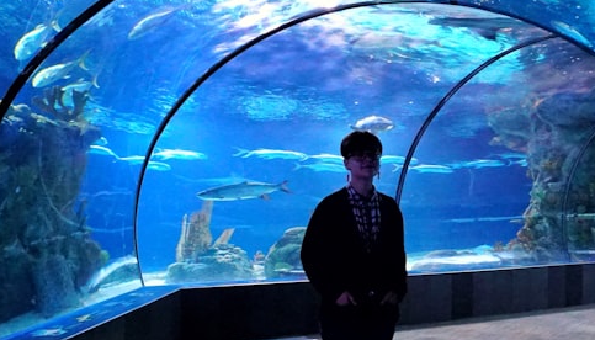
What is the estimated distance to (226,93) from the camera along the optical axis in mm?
21378

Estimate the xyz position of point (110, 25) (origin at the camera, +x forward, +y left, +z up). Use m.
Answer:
(7.40, 1.98, 1.54)

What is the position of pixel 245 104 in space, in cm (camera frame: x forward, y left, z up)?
(2204, 163, 212)

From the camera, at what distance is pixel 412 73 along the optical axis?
53.4ft

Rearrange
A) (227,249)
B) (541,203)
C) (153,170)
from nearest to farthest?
(541,203) < (227,249) < (153,170)

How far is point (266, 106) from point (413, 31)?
997 centimetres

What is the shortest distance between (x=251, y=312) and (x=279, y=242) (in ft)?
34.3

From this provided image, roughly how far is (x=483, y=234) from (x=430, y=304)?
21.0 metres

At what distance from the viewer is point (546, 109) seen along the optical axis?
53.8 ft

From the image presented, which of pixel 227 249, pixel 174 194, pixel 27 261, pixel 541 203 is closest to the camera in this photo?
pixel 27 261

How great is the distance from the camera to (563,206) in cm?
1529

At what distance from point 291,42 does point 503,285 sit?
733 cm

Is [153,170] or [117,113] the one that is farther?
[153,170]

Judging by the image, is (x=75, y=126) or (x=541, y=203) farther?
(x=541, y=203)

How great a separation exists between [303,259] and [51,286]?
231 inches

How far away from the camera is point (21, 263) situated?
8135mm

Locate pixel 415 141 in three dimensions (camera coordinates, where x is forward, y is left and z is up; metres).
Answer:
(12.65, -2.24, 0.55)

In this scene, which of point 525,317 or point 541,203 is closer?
point 525,317

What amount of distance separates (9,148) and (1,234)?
1.12m

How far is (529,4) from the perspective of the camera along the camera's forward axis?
7503 mm

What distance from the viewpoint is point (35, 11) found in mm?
5997

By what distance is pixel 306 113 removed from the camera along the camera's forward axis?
22607 mm

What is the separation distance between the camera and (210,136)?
26966 millimetres
